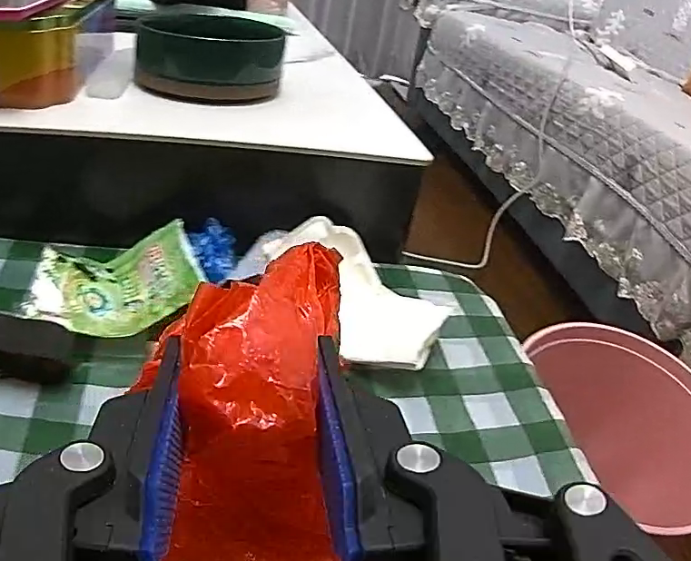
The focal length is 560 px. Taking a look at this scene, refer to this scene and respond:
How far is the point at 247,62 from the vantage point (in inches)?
17.34

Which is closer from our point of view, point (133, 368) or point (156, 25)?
point (133, 368)

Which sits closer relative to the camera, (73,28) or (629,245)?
(73,28)

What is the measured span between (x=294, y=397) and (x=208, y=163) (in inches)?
12.55

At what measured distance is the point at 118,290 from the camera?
358 mm

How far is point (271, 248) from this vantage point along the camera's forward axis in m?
0.393

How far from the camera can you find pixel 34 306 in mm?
303

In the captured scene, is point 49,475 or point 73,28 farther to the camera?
point 73,28

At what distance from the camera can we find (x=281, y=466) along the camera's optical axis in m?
0.109

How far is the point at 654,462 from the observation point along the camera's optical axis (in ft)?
1.655

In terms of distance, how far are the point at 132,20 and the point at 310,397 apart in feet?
2.411

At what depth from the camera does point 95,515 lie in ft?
0.215

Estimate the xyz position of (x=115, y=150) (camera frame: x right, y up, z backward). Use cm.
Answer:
(-16.5, 9.3, -37.2)

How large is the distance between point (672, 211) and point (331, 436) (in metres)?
0.850

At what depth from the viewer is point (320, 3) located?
2097mm

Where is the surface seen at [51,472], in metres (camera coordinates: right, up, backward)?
(-0.039, -0.028, -0.066)

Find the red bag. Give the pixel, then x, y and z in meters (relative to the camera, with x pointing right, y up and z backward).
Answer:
(254, 418), at (-0.016, -0.026, -0.103)

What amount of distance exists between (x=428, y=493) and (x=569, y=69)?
3.922ft
